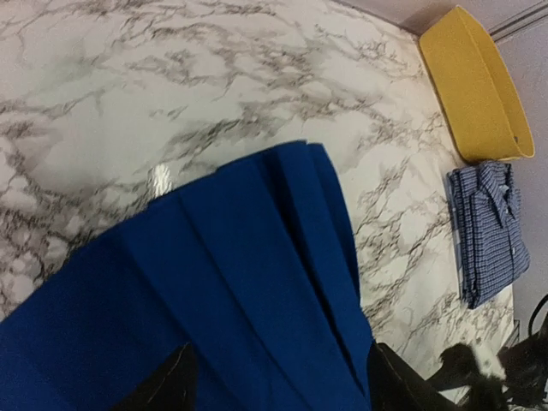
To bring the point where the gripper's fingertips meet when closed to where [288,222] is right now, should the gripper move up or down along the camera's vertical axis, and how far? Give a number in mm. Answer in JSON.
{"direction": "up", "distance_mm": 44}

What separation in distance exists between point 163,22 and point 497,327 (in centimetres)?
76.3

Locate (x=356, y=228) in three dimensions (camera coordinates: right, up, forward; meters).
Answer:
(0.083, -0.018, 0.304)

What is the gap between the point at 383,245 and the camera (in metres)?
0.320

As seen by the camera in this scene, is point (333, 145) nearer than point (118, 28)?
No

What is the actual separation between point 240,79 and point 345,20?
0.781 feet

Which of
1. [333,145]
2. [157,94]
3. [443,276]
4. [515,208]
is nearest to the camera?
[157,94]

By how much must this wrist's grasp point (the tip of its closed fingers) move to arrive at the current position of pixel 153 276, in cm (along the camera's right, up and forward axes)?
(-9.0, 0.7, 9.5)

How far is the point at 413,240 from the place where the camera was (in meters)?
0.349

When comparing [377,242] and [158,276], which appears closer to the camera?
[158,276]

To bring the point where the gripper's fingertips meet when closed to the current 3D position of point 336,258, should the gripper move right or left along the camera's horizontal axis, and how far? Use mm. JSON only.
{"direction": "right", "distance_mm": 49}

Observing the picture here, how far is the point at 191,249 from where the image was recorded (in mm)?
205

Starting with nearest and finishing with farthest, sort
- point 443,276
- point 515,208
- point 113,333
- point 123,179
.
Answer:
1. point 113,333
2. point 123,179
3. point 443,276
4. point 515,208

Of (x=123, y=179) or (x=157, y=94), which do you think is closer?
(x=123, y=179)

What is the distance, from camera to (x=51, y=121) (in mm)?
180

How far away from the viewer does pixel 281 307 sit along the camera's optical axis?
0.224m

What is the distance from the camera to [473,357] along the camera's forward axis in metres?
0.188

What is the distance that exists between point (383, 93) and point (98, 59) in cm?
35.8

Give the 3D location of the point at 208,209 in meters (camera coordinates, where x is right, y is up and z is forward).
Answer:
(-0.054, 0.001, 0.214)

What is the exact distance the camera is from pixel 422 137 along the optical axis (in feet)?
1.320

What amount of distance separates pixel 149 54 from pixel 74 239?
0.179 metres

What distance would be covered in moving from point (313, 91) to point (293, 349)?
26.9 centimetres

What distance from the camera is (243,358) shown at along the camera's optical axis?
208mm

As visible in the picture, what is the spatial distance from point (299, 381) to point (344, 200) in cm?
17.6

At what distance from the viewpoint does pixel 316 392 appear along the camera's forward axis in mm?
228

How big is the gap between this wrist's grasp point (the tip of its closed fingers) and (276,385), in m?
0.156

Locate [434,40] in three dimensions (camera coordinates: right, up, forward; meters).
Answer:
(0.294, 0.323, 0.427)
